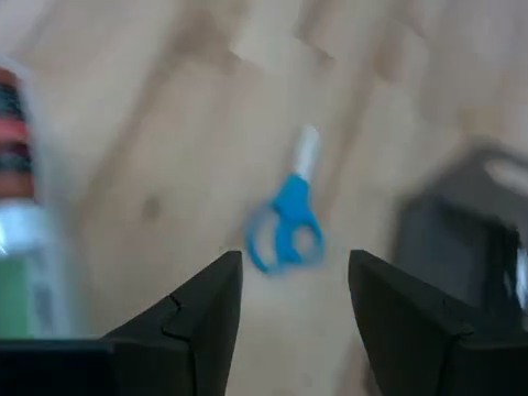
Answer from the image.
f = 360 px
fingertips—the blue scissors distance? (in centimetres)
17.4 cm
